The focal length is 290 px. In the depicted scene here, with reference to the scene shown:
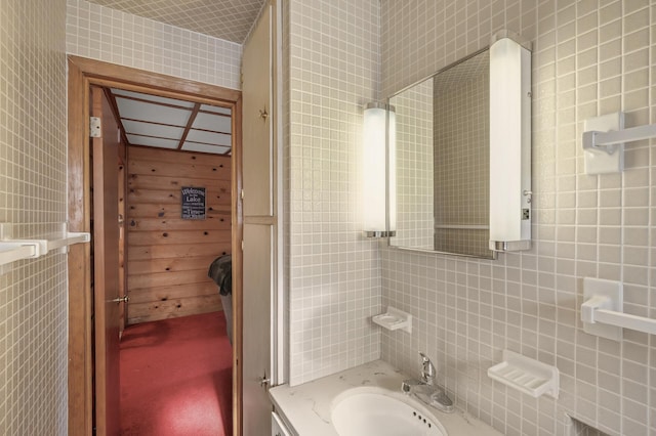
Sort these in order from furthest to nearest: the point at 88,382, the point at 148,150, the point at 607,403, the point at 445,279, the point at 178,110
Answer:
the point at 148,150 → the point at 178,110 → the point at 88,382 → the point at 445,279 → the point at 607,403

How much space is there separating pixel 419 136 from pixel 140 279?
4.17m

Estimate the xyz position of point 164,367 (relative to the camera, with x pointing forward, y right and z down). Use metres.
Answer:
(2.80, -1.56, 1.43)

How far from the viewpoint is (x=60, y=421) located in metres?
1.22

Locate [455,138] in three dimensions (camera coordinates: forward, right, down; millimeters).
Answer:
(993, 432, -269)

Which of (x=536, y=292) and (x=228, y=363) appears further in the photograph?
(x=228, y=363)

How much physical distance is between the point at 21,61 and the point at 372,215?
1169mm

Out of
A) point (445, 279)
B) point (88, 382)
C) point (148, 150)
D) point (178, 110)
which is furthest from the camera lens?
point (148, 150)

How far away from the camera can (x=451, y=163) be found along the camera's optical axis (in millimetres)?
1012

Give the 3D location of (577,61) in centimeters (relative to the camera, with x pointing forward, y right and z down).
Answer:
(68, 58, -36)

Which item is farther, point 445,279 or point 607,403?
point 445,279

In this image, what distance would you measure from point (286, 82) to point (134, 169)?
3658 mm

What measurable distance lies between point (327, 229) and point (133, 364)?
9.41ft

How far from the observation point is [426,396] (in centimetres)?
96

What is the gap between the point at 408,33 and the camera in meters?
1.15

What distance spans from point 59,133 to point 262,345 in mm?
1250

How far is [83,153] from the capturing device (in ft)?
4.51

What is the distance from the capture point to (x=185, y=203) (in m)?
4.20

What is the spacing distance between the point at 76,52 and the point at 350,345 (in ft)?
5.86

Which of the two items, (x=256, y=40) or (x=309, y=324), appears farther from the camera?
(x=256, y=40)

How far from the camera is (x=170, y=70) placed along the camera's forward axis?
153cm

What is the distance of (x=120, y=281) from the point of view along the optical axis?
3619 mm

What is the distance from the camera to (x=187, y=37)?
1578 mm
